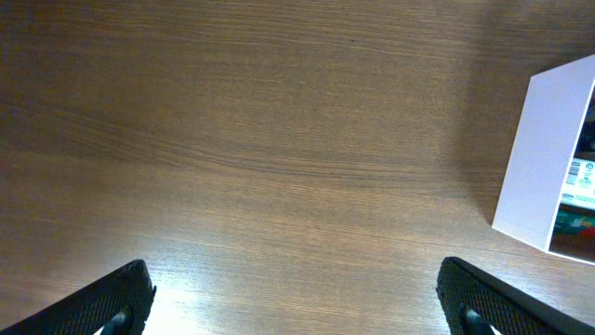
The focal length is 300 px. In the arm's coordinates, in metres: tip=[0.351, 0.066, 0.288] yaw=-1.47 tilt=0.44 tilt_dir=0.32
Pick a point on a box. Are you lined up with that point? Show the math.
Box: pixel (561, 87)
Spot straight below the gripper: (321, 187)
Error right in the image ≈ 0.245 m
Error up in the image ≈ 0.114 m
Image right, in the arm's axes = (cos(yaw), sin(yaw)) = (cos(-1.47), sin(-1.47)) = (0.101, -0.995)
Image up, in the arm's axes = (-sin(yaw), cos(yaw)) = (0.995, 0.101)
Move = error right × image right + error up × image up = 0.245 × (0.101, -0.995) + 0.114 × (0.995, 0.101) = (0.138, -0.232) m
Goal = tip + move = (0.351, 0.066) + (0.138, -0.232) = (0.489, -0.166) m
Length of the move = √(0.138² + (-0.232)²) = 0.270 m
Lined up (within 0.02 m)? 0.270 ≥ 0.02, so no
